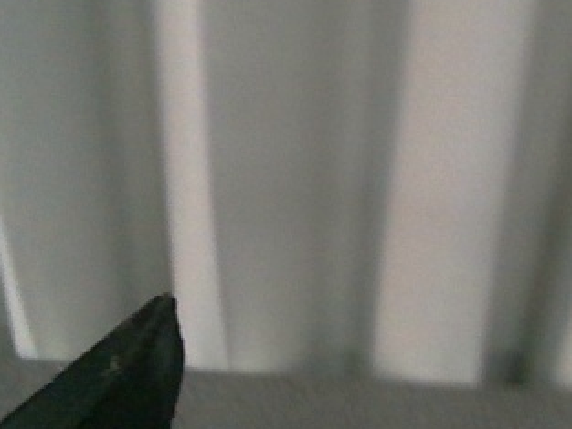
<question>Tell me the distance from the viewpoint to point (145, 39).</question>
<answer>50.3 centimetres</answer>
<question>For this photo, is point (490, 249) or point (293, 362) closer to the camera?</question>
<answer>Point (490, 249)</answer>
<question>Measure point (351, 110) to point (293, 362), straight line.</question>
<answer>24.1 centimetres</answer>
